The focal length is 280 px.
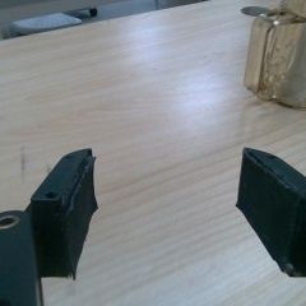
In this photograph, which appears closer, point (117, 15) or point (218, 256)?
point (218, 256)

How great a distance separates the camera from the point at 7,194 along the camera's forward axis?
0.685 feet

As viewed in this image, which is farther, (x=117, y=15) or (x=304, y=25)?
(x=117, y=15)

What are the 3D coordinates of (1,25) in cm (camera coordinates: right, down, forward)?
(-66.3, -56.3, 116.3)

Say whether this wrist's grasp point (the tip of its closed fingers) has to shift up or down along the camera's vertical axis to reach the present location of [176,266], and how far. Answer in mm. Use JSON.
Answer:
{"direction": "down", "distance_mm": 64}

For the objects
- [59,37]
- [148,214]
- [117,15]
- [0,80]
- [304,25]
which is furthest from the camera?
[117,15]

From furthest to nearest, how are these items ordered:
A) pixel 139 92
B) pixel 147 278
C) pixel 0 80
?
pixel 0 80 > pixel 139 92 > pixel 147 278

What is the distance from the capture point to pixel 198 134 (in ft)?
0.84

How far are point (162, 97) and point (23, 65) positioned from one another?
19.6 centimetres

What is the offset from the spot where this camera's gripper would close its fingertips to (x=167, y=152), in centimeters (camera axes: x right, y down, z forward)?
(0.8, -0.7, 12.8)

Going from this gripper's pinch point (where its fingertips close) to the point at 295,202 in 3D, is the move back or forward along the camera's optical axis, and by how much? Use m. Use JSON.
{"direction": "back", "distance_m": 0.040}

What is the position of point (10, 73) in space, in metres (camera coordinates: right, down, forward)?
(-0.180, -0.101, 0.338)

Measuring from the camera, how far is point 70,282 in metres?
0.16

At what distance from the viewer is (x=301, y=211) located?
0.07 metres

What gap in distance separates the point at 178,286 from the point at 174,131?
13.7 centimetres

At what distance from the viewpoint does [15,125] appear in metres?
0.27

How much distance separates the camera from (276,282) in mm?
166

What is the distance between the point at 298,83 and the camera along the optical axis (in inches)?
10.36

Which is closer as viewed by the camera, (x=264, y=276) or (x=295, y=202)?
(x=295, y=202)

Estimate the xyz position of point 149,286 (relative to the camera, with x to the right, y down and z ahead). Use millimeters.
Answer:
(-2, 79, 163)

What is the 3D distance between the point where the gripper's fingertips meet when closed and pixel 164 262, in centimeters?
8.7

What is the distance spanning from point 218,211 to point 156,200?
0.148 ft

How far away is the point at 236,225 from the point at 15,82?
292 mm

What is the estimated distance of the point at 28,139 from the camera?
253 millimetres

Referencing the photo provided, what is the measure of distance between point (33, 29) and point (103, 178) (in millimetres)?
1760

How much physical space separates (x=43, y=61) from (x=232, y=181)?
28.8cm

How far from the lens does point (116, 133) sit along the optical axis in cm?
25.8
